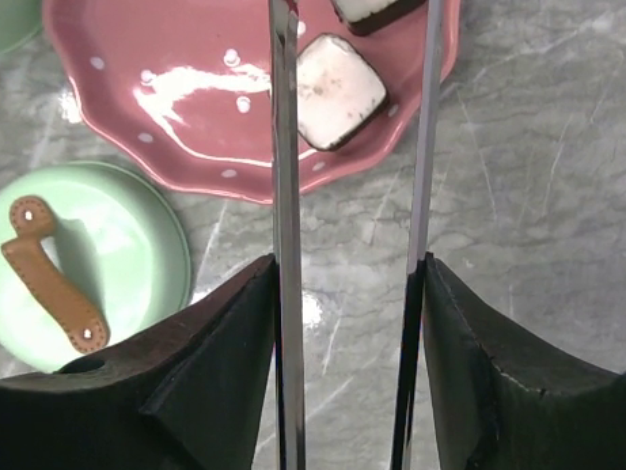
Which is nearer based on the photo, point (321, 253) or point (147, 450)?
point (147, 450)

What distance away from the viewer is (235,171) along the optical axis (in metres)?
0.260

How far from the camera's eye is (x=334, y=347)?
0.275 meters

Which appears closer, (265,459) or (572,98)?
(572,98)

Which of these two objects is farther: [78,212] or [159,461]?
[78,212]

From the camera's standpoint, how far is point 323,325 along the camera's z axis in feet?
0.901

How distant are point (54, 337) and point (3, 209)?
0.067 m

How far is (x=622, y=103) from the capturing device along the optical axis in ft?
0.764

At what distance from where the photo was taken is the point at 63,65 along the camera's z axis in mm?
257

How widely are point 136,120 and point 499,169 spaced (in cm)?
17.8

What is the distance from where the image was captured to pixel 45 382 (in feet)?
0.218

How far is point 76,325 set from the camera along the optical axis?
26.9cm

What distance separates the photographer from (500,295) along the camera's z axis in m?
0.255

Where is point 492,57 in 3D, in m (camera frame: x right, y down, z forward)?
(0.085, -0.084, 0.242)

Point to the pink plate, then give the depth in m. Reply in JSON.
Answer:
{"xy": [154, 44], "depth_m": 0.264}

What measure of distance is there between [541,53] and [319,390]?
0.199m

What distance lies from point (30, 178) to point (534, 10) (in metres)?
0.256

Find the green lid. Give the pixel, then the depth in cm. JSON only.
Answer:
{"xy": [79, 268], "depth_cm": 26.7}

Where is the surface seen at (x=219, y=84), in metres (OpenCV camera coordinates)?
(-0.045, -0.073, 0.260)
